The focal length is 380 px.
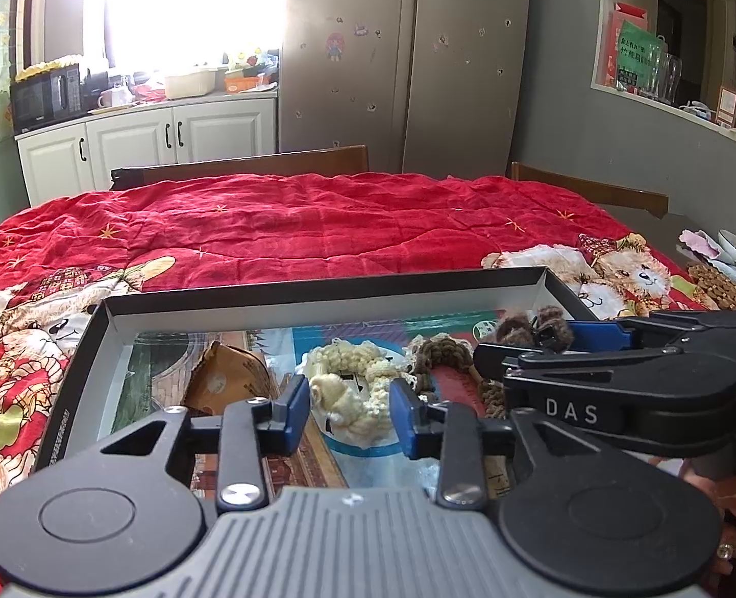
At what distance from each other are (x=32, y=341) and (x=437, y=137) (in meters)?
1.360

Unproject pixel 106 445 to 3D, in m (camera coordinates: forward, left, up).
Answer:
(0.067, 0.059, -0.034)

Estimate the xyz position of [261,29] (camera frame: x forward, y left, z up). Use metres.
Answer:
(1.530, 0.534, 1.376)

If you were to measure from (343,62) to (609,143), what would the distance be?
35.65 inches

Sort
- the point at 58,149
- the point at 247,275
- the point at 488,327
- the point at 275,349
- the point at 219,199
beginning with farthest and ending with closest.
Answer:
the point at 58,149 > the point at 219,199 > the point at 247,275 > the point at 488,327 > the point at 275,349

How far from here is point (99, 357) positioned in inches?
7.06

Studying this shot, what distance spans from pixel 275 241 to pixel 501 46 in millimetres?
1321

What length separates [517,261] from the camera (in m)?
0.352

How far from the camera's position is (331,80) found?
1108 millimetres

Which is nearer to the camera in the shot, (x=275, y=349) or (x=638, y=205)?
(x=275, y=349)

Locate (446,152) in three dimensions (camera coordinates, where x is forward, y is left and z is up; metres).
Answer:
(1.337, -0.298, 0.550)

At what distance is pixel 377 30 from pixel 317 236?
1.066 meters

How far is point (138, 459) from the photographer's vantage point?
0.207 feet

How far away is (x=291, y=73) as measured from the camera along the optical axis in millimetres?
1065

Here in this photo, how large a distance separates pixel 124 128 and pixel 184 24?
0.709 metres

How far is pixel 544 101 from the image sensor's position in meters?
1.200

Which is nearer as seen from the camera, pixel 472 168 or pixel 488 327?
pixel 488 327

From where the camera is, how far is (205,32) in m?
1.473

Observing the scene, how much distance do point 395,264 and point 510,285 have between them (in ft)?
0.340

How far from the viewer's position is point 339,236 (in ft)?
1.193

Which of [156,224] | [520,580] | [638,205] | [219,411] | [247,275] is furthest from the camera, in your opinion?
[638,205]

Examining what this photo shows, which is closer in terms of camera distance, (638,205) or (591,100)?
(638,205)

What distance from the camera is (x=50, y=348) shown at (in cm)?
20.4
